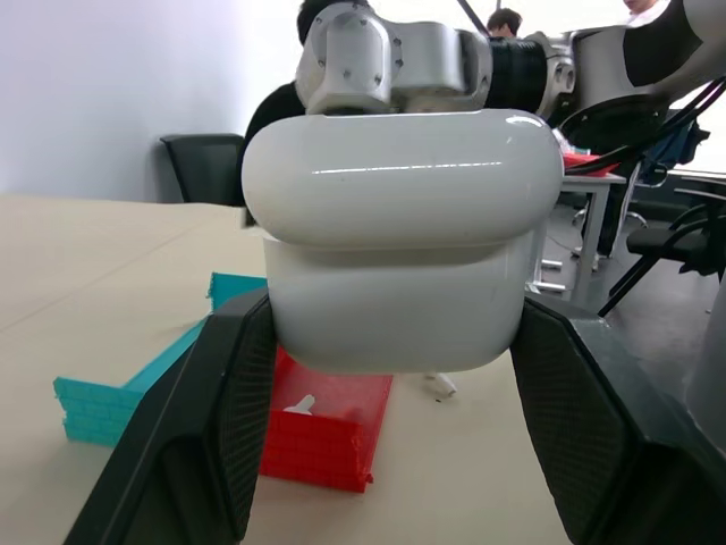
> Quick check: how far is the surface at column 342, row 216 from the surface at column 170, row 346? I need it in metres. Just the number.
0.265
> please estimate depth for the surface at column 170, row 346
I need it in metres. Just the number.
0.299
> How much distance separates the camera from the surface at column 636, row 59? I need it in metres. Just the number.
0.286
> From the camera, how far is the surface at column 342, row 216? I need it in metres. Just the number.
0.072
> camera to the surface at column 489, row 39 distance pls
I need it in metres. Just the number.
0.288
